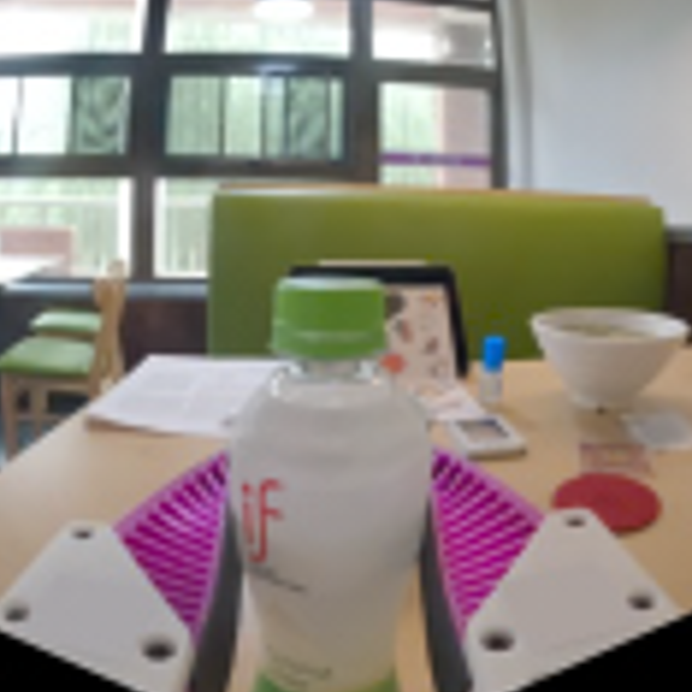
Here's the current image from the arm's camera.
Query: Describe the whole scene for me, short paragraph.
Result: The view is over a light wooden table by large windows, with a green bench behind it and a wooden chair with a green seat to the left. A bottle with red lettering sits between two gripper fingers in the foreground. Papers, a white bowl, a red round disc and a small blue-capped container are on the table behind it.
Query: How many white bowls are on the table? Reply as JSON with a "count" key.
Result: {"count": 1}
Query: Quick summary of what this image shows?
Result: A gripper with purple ribbed fingers is around a green-capped bottle at a wooden table in a seating area with a green bench.
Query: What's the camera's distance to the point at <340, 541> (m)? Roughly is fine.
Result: 0.1m
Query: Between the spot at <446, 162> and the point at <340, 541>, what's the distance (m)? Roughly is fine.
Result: 3.4m
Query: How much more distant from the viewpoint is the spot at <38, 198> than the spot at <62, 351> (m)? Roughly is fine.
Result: 0.9m
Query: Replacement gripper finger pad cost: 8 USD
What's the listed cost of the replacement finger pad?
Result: 8 USD
